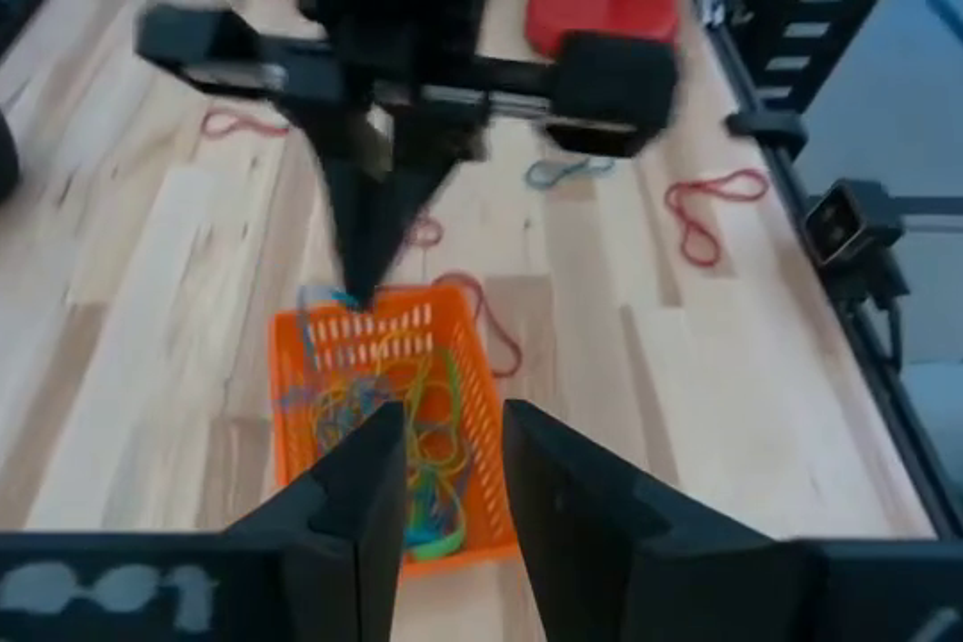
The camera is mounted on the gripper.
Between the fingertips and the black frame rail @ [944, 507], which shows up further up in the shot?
the fingertips

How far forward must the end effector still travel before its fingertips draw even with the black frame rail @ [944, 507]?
about 164 millimetres

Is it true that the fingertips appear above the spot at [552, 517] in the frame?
yes

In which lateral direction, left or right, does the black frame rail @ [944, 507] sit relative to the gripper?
right

